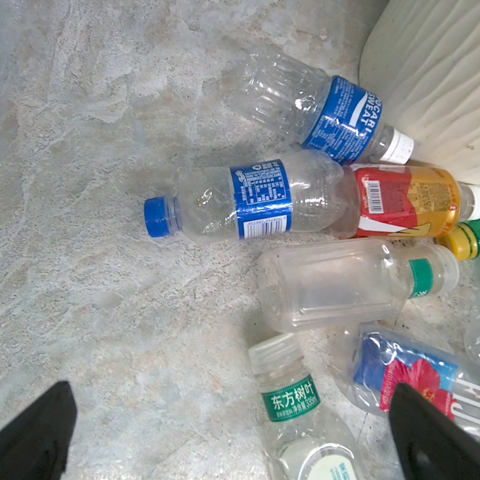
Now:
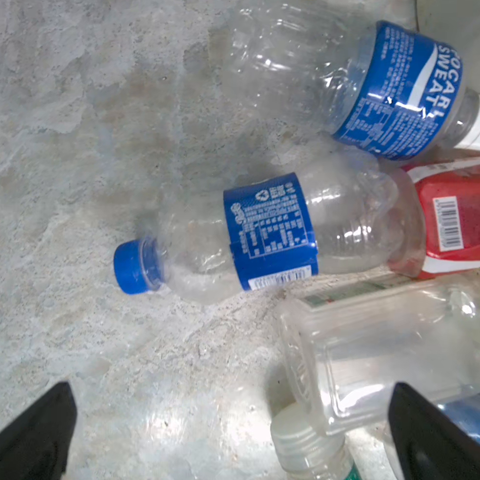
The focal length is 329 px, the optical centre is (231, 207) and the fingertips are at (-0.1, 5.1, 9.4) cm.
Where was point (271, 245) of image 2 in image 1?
[262, 196]
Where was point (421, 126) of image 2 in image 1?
[358, 137]
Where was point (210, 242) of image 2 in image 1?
[220, 192]
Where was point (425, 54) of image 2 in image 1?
[360, 95]
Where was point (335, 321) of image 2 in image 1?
[301, 255]
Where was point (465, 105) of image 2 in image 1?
[385, 133]
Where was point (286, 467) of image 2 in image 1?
[259, 375]
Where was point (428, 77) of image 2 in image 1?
[361, 108]
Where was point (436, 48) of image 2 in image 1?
[367, 93]
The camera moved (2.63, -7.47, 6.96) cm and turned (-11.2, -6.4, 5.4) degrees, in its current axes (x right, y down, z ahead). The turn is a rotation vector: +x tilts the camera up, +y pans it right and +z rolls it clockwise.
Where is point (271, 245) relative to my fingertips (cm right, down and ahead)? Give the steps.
In image 1: (262, 196)
Lens distortion: small
Without the rotation = (262, 196) rotated by (11.2, 6.4, -5.4) degrees = (297, 125)
Parallax in y = 125 - 245 = -120 px
Pixels from centre = 125 - 207 = -82 px
Depth = (focal length * move down - pixels from centre * move ahead) / parallax = (329 * (-7.47) - (-82) * 6.96) / (-120) = (-2457.63 - (-570.72)) / (-120) = -1886.91 / (-120) = 15.7 cm
Right of the camera = (x - centre x) * depth / focal length = (271 - 231) * 15.7 / 329 = 1.9 cm
Down from the camera = (y - centre y) * depth / focal length = (245 - 207) * 15.7 / 329 = 1.8 cm
From the fingertips = (right, down, depth) - fingertips = (1.9, 1.8, 15.7) - (-0.1, 5.1, 9.4) = (2.0, -3.3, 6.3) cm
Between the fingers? no
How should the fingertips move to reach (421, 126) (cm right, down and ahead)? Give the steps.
In image 1: (358, 137)
Lens distortion: small
Without the rotation = (358, 137) rotated by (11.2, 6.4, -5.4) degrees = (402, 45)
Parallax in y = 45 - 126 = -81 px
Pixels from centre = 45 - 207 = -162 px
Depth = (focal length * move down - pixels from centre * move ahead) / parallax = (329 * (-7.47) - (-162) * 6.96) / (-81) = (-2457.63 - (-1127.52)) / (-81) = -1330.11 / (-81) = 16.4 cm
Right of the camera: about 9.5 cm
Down from the camera: about -3.8 cm
From the fingertips = (right, down, depth) - fingertips = (9.5, -3.8, 16.4) - (-0.1, 5.1, 9.4) = (9.6, -8.9, 7.0) cm
Between the fingers? no
